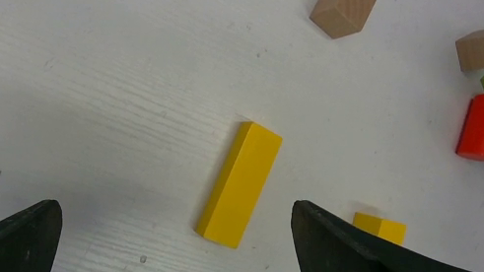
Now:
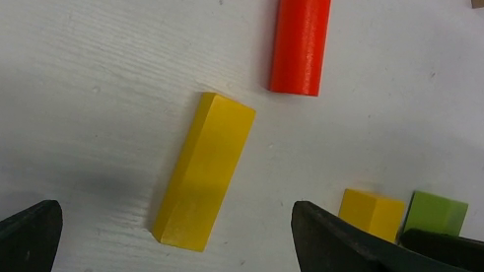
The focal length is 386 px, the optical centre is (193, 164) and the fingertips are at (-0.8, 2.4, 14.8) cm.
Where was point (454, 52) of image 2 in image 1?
[447, 105]
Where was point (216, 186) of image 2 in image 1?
[249, 196]
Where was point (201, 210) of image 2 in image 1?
[236, 215]
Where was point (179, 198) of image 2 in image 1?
[219, 203]
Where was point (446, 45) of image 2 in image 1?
[439, 99]
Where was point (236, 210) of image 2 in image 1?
[264, 220]
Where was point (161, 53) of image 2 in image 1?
[211, 91]
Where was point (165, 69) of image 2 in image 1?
[214, 102]
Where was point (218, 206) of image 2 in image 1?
[250, 212]
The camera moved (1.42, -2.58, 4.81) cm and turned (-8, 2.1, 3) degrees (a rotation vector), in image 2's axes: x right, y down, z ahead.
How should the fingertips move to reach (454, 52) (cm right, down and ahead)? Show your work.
In image 1: (447, 105)
Lens distortion: small
Without the rotation = (447, 105) rotated by (8, -2.1, -3) degrees = (430, 37)
Parallax in x = 430 - 454 = -24 px
Pixels from centre = 430 - 193 = 237 px
Depth = (focal length × move right - pixels from centre × move ahead) / parallax = (386 × 1.42 - 237 × 4.81) / (-24) = (548.12 - 1139.97) / (-24) = -591.85 / (-24) = 24.7 cm
Right of the camera ≈ 17.0 cm
Down from the camera ≈ -7.3 cm
Offset = (right, down, depth) - fingertips = (17.0, -7.3, 24.7) - (-0.8, 2.4, 14.8) = (17.8, -9.7, 9.9) cm
Would the fingertips close on that exact spot? no
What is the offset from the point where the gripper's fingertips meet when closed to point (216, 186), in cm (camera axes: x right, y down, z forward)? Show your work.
In image 1: (249, 196)
Lens distortion: small
Without the rotation = (249, 196) rotated by (8, -2.1, -3) degrees = (235, 139)
Parallax in y = 139 - 186 = -47 px
Pixels from centre = 139 - 164 = -25 px
Depth = (focal length × move down - pixels from centre × move ahead) / parallax = (386 × (-2.58) - (-25) × 4.81) / (-47) = (-995.88 - (-120.25)) / (-47) = -875.63 / (-47) = 18.6 cm
Right of the camera = (x - centre x) × depth / focal length = (216 - 193) × 18.6 / 386 = 1.1 cm
Down from the camera = (y - centre y) × depth / focal length = (186 - 164) × 18.6 / 386 = 1.1 cm
Offset = (right, down, depth) - fingertips = (1.1, 1.1, 18.6) - (-0.8, 2.4, 14.8) = (1.9, -1.3, 3.8) cm
Would the fingertips close on that exact spot? no
